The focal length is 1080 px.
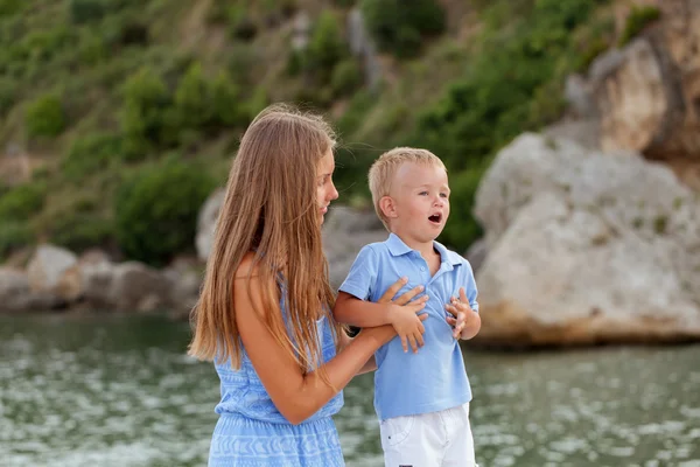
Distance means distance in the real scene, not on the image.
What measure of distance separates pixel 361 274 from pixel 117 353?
2272cm

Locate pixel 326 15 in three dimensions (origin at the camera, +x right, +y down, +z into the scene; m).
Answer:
(-1.16, -10.58, 52.53)

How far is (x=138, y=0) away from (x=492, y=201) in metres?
49.7

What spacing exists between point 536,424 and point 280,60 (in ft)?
143

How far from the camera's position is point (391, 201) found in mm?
3955

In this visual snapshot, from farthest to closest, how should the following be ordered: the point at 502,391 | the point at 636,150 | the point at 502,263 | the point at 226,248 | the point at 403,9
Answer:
1. the point at 403,9
2. the point at 636,150
3. the point at 502,263
4. the point at 502,391
5. the point at 226,248

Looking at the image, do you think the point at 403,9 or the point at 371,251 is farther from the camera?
the point at 403,9

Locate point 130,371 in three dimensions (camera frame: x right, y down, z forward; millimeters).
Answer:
(-4556, 2864, 22391)

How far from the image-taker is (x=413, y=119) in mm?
41812

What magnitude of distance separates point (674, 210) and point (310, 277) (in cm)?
2133

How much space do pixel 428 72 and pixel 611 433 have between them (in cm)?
3223

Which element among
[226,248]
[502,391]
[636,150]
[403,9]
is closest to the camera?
[226,248]

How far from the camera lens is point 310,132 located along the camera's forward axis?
3.49 m

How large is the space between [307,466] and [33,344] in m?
25.8

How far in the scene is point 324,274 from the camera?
3.60 metres

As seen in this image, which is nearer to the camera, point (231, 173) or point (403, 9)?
point (231, 173)

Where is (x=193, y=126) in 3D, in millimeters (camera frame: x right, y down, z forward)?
(-8217, -5590, 56594)

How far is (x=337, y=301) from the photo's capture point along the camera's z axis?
369cm

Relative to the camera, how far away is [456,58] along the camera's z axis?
44000mm

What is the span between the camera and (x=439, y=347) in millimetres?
3760

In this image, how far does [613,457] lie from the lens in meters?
12.4

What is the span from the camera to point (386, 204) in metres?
3.97

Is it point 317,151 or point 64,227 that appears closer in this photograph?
point 317,151
